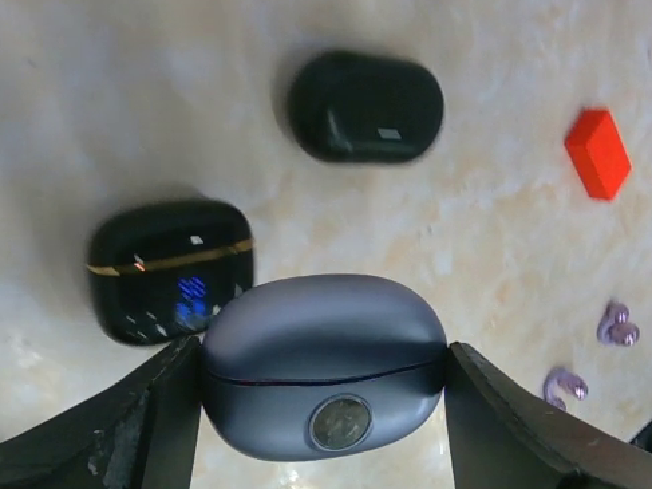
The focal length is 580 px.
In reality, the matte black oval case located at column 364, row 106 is 37 mm wide.
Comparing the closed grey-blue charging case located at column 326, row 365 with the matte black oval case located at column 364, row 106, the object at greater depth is the matte black oval case.
